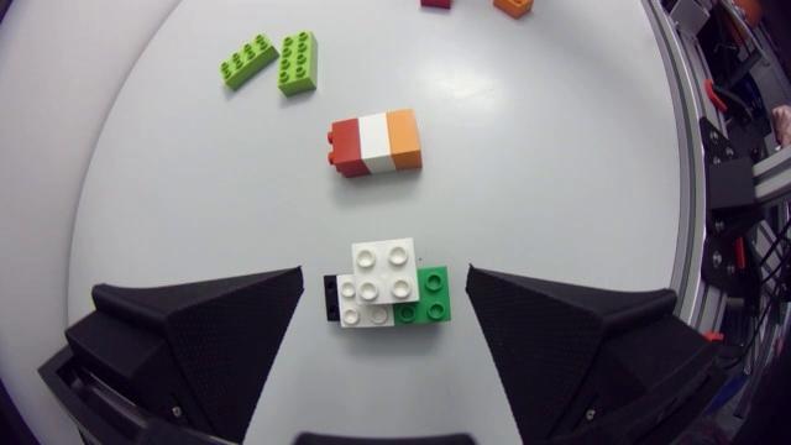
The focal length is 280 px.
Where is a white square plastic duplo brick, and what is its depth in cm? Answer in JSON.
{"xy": [383, 258], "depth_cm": 13.5}
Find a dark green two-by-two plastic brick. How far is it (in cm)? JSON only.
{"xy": [429, 309], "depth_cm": 14.0}
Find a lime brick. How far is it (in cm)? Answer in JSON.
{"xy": [256, 55], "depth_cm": 23.8}
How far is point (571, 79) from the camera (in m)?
0.195
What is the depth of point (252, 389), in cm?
6.7
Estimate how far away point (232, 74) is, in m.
0.238
